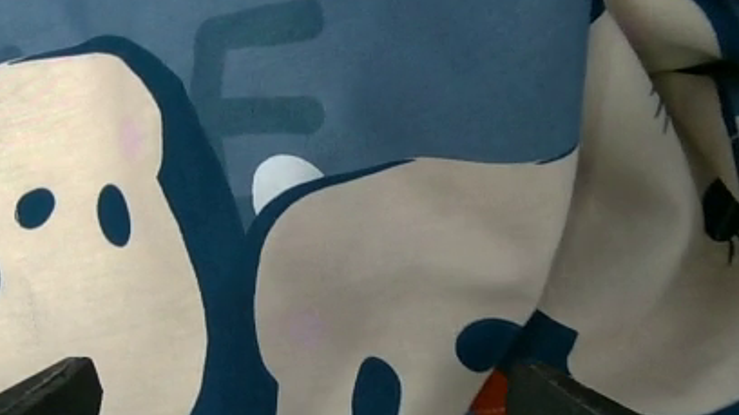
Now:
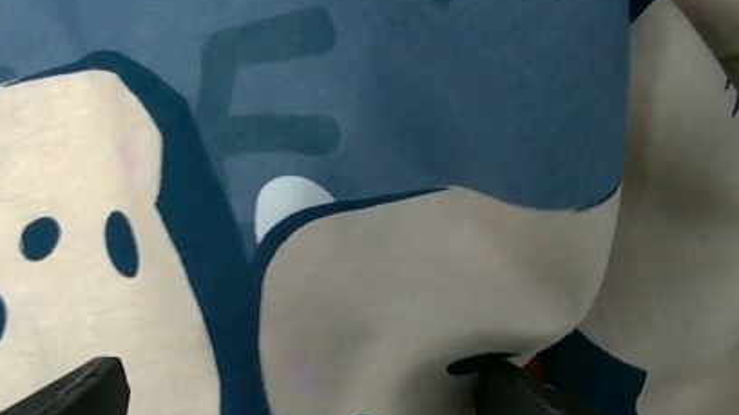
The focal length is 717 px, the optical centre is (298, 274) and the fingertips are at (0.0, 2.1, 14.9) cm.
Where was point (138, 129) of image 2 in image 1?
[141, 108]
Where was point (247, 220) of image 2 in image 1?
[244, 194]
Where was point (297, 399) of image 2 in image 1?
[294, 351]
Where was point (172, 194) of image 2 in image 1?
[173, 168]
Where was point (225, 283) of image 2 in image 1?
[220, 251]
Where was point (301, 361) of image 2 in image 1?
[296, 319]
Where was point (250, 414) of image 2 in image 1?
[239, 368]
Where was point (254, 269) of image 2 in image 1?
[251, 238]
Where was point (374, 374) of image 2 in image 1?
[363, 330]
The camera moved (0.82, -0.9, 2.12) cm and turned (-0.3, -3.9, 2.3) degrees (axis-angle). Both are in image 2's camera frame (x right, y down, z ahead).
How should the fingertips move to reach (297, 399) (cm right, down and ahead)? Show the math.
Same point in image 1: (294, 351)
Lens distortion: small
Corrected for the turn = (294, 351) rotated by (0.3, 3.9, -2.3) degrees = (346, 346)
Shift in y = 346 − 399 = -53 px
Pixels from centre = 346 − 274 = 72 px
Depth = (focal length × move down − pixels from centre × move ahead) / shift = (717 × (-0.9) − 72 × 2.12) / (-53) = (-645.3 − 152.64) / (-53) = -797.94 / (-53) = 15.1 cm
Right of the camera = (x − centre x) × depth / focal length = (297 − 298) × 15.1 / 717 = 0.0 cm
Down from the camera = (y − centre y) × depth / focal length = (399 − 274) × 15.1 / 717 = 2.6 cm
Offset = (right, down, depth) − fingertips = (0.0, 2.6, 15.1) − (0.0, 2.1, 14.9) = (0.0, 0.5, 0.2) cm
If I closed now, would that point be between the fingertips? yes
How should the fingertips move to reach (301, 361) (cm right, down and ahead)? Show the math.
Same point in image 1: (296, 319)
Lens distortion: small
Corrected for the turn = (296, 319) rotated by (0.3, 3.9, -2.3) degrees = (347, 314)
Shift in y = 314 − 361 = -47 px
Pixels from centre = 314 − 274 = 40 px
Depth = (focal length × move down − pixels from centre × move ahead) / shift = (717 × (-0.9) − 40 × 2.12) / (-47) = (-645.3 − 84.8) / (-47) = -730.1 / (-47) = 15.5 cm
Right of the camera = (x − centre x) × depth / focal length = (301 − 298) × 15.5 / 717 = 0.1 cm
Down from the camera = (y − centre y) × depth / focal length = (361 − 274) × 15.5 / 717 = 1.9 cm
Offset = (right, down, depth) − fingertips = (0.1, 1.9, 15.5) − (0.0, 2.1, 14.9) = (0.1, -0.2, 0.6) cm
If I closed now, would that point be between the fingertips? maybe
